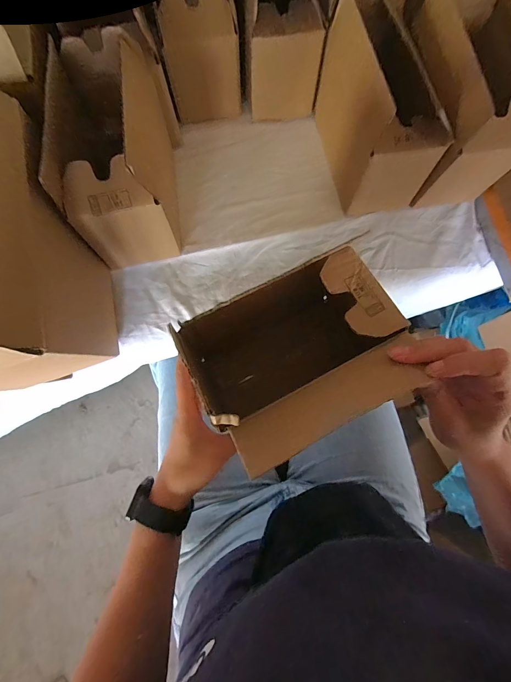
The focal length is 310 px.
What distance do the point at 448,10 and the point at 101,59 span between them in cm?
35.6

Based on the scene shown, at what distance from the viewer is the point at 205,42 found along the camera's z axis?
39.2cm

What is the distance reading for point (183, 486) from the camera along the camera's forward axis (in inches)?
11.49

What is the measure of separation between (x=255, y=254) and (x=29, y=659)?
1.314 meters

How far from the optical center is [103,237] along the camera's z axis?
35.7cm

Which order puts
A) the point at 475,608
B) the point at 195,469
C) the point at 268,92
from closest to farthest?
the point at 475,608, the point at 195,469, the point at 268,92

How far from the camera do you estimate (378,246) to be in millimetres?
448

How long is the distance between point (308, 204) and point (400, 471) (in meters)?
0.426

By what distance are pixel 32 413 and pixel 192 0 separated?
40.39 inches

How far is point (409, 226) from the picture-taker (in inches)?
18.01

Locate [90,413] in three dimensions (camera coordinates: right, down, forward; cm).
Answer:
(-54.0, 23.8, 102.2)

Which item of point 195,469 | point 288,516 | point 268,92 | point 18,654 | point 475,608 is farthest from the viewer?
point 18,654

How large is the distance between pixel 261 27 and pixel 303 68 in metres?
0.067

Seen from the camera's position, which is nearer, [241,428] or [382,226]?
[241,428]

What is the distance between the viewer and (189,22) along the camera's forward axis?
14.79 inches

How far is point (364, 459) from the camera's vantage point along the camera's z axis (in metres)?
0.479

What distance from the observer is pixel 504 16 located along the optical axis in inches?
13.49

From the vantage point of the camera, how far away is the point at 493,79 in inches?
14.85

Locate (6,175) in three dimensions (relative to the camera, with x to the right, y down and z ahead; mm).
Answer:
(-211, -140, 265)

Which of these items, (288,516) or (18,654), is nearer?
(288,516)

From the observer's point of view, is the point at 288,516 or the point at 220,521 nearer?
the point at 288,516

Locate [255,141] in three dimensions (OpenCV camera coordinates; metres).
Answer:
(0.000, -0.308, 0.483)

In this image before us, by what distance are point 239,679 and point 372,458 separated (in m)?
0.352
